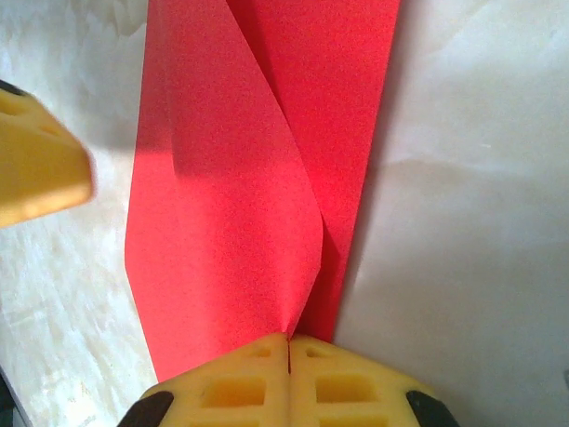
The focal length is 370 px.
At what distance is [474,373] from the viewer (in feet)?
0.219

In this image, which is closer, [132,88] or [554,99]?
[554,99]

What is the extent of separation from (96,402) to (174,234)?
122 mm

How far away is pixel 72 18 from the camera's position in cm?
16.1

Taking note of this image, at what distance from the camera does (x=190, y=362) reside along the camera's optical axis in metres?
0.123

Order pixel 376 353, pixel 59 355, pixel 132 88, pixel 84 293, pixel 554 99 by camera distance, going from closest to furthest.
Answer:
pixel 554 99 → pixel 376 353 → pixel 132 88 → pixel 84 293 → pixel 59 355

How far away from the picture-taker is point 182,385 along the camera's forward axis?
67mm

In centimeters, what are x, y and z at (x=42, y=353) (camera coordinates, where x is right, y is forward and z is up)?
(-15.5, 23.2, -8.9)

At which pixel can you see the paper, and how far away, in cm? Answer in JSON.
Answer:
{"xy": [230, 202], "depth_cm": 9.8}

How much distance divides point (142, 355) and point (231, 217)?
0.283 ft

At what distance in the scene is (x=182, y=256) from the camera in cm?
11.9

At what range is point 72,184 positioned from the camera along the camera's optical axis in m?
0.101

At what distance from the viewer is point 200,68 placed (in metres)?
0.099

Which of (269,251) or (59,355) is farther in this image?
(59,355)

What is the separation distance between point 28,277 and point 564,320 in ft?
0.913

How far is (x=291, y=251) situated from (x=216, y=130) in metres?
0.038

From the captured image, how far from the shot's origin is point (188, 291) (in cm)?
11.9

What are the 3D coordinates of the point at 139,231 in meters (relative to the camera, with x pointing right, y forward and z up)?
(-0.054, 0.137, -0.007)
